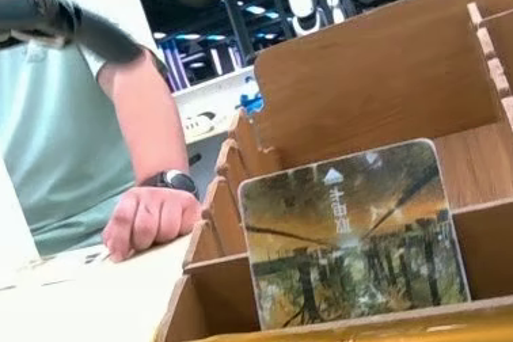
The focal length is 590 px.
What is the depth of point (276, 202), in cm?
16.2
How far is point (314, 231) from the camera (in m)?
0.16
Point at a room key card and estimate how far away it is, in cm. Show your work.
Location: (354, 236)
Endpoints: (248, 255), (450, 219)
Apparent span = √((450 - 248)² + (255 - 219)²) = 205 px
Real span ≈ 5.3 cm
Depth = focal length × real span / apparent span = 590 × 5.3 / 205 = 15.3 cm
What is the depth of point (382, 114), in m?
0.26
